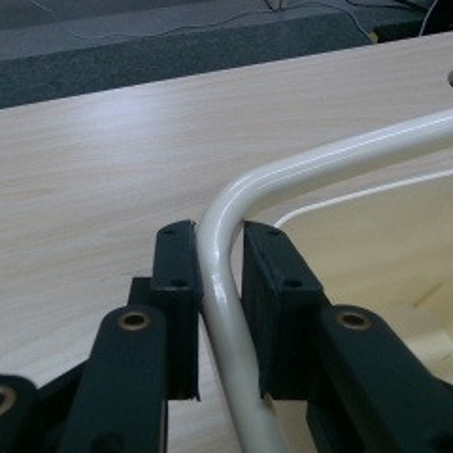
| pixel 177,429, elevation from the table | 0.0 centimetres |
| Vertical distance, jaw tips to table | 16.9 centimetres |
